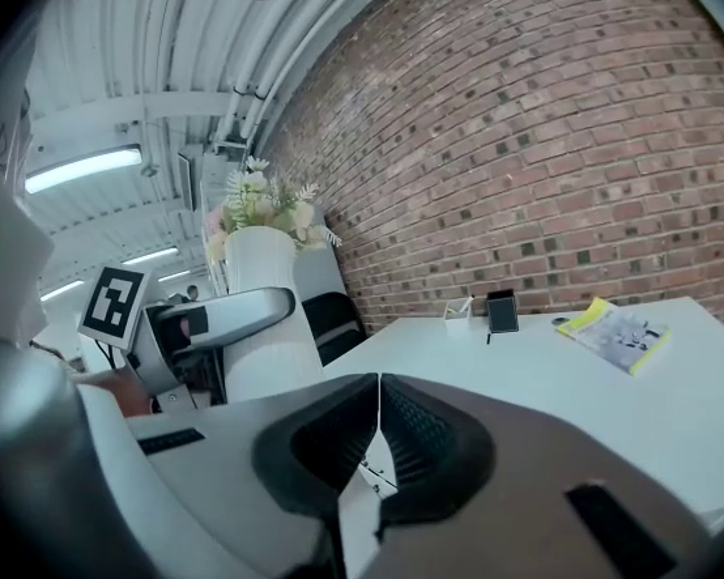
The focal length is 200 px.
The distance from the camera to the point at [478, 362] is 455 millimetres.
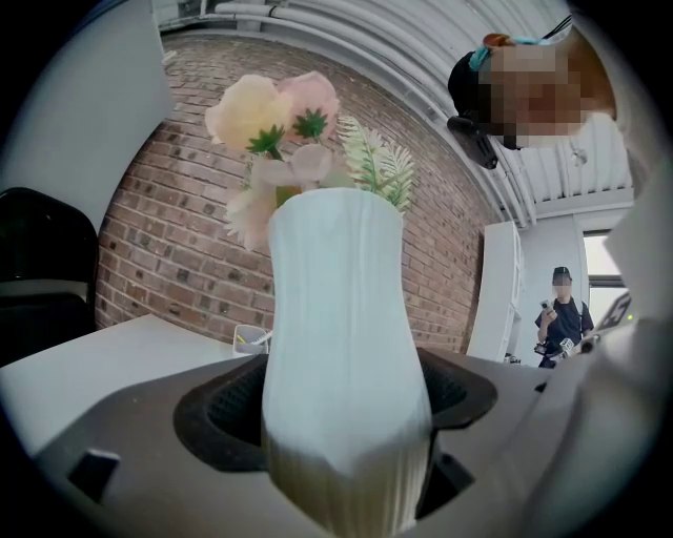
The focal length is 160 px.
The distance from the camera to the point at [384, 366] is 56 millimetres.
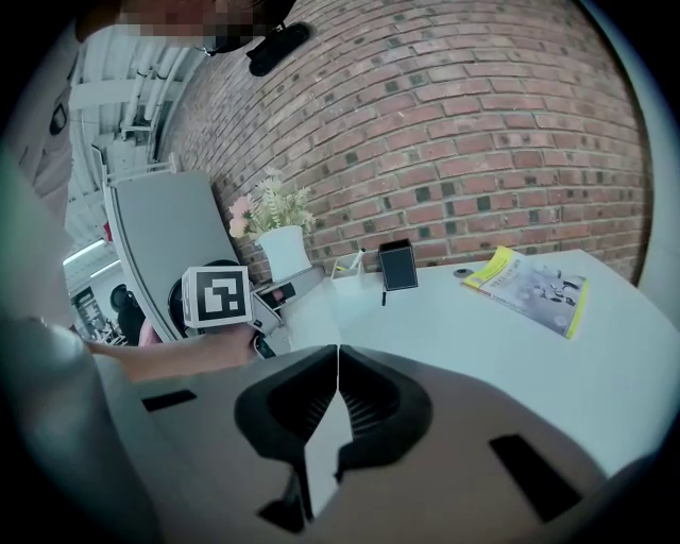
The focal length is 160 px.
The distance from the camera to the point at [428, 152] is 361 millimetres.
